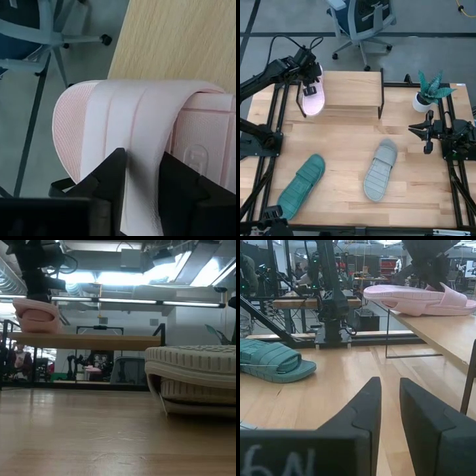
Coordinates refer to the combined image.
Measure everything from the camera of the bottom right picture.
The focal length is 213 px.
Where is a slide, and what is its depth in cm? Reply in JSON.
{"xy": [422, 298], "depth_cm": 49.0}
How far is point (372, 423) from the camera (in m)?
0.063
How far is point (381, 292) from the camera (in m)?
0.480
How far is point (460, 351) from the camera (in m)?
0.308
